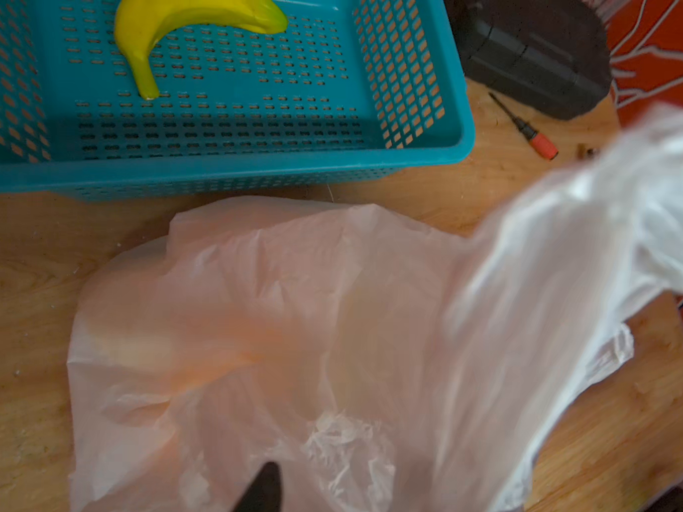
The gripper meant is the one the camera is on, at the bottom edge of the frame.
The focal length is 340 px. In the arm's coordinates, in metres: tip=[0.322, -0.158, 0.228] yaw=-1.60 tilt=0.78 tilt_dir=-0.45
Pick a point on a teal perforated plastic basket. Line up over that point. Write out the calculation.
Teal perforated plastic basket: pixel (177, 175)
Where the gripper would land: (256, 409)
Error right in the picture ≈ -0.065 m
Error up in the picture ≈ 0.131 m
Picture right, in the arm's axes = (cos(yaw), sin(yaw)) = (cos(-1.60), sin(-1.60)) = (-0.029, -1.000)
Picture up, in the arm's axes = (-sin(yaw), cos(yaw)) = (1.000, -0.029)
Move = error right · picture right + error up · picture up = -0.065 · (-0.029, -1.000) + 0.131 · (1.000, -0.029) = (0.133, 0.061) m
Goal = tip + move = (0.322, -0.158) + (0.133, 0.061) = (0.455, -0.097) m
Distance to move = √(0.133² + 0.061²) = 0.146 m
Lined up before the move (within 0.02 m)? 0.146 ≥ 0.02, so no
